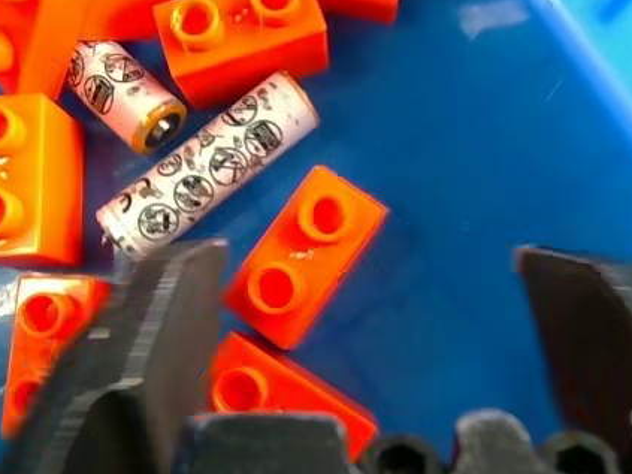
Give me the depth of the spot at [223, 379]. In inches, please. Around 4.3 inches.
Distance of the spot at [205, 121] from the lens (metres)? It's roughly 0.134 metres from the lens.
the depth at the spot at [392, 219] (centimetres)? Maybe 12.7 centimetres.
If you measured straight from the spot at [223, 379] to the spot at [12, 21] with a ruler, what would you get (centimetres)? approx 7.9 centimetres
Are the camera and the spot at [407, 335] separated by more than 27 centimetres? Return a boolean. False
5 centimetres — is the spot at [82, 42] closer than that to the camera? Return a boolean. False
